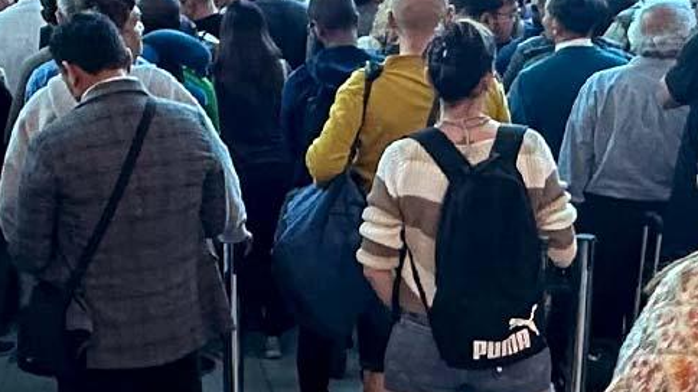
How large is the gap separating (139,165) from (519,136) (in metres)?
1.00

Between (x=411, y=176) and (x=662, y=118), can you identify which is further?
(x=662, y=118)

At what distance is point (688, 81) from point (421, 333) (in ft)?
4.45

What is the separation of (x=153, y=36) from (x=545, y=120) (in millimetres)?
1603

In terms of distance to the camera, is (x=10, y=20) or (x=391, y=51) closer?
(x=391, y=51)

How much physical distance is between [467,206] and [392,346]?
0.48 m

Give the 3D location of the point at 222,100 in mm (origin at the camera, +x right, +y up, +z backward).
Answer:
(-537, 408, -4711)

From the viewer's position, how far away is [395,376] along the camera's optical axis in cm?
296

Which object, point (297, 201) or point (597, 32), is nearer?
point (297, 201)

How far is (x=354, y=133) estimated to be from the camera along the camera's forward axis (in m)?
3.41

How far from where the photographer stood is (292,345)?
5492mm

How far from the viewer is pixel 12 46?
5533mm

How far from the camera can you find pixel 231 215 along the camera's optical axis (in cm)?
333

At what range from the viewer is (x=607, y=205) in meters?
4.19

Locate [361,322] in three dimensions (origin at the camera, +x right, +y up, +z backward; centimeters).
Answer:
(4, -41, -366)

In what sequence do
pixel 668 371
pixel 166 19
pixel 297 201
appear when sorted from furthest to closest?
1. pixel 166 19
2. pixel 297 201
3. pixel 668 371

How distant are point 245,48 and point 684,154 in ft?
5.93

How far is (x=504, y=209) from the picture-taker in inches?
108

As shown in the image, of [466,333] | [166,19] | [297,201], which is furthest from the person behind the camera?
[166,19]

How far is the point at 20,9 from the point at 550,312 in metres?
3.17

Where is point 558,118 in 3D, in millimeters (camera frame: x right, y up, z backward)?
(792, 293, -4273)

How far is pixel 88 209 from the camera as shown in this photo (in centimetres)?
297

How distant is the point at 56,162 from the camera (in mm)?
2932
